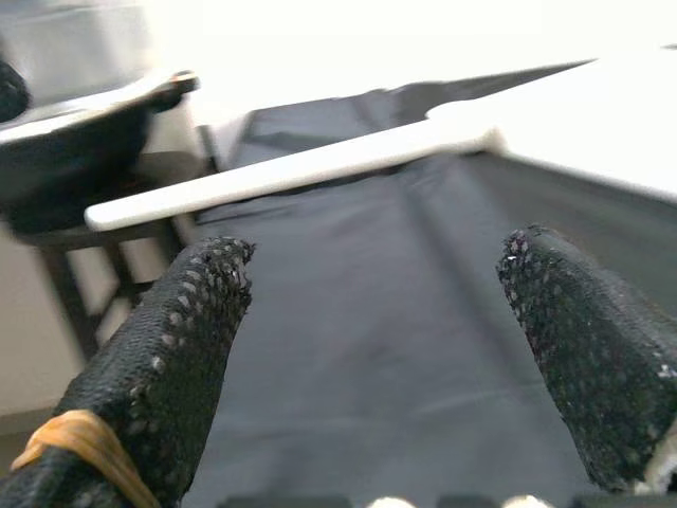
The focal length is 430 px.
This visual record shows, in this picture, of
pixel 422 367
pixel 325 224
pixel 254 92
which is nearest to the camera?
pixel 422 367

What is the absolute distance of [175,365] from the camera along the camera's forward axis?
64 mm

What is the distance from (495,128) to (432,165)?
0.070 meters

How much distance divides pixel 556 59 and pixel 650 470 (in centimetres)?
80.7

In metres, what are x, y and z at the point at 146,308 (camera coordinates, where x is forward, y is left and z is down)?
(0.068, 0.031, 0.009)

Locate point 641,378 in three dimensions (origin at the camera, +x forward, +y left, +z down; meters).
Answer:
(0.059, -0.042, 0.018)

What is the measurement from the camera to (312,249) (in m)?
0.316

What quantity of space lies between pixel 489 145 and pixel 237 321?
0.369 m

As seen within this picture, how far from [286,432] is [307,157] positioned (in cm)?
26.5

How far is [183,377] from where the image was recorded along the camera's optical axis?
67mm

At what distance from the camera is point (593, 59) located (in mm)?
711

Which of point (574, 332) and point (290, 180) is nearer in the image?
point (574, 332)

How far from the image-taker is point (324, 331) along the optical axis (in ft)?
0.778

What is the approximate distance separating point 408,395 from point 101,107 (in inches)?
17.78

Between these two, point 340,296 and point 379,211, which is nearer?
point 340,296

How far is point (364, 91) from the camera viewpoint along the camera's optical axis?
73.1 cm

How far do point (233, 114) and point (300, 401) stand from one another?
24.97 inches

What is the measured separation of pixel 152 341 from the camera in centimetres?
6.2

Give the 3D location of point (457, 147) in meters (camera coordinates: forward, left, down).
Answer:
(0.398, -0.110, -0.094)

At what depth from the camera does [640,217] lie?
0.271 m

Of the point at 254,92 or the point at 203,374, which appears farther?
the point at 254,92

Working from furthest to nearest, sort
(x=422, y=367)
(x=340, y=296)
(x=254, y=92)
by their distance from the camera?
(x=254, y=92) > (x=340, y=296) > (x=422, y=367)

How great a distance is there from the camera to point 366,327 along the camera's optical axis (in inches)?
9.19
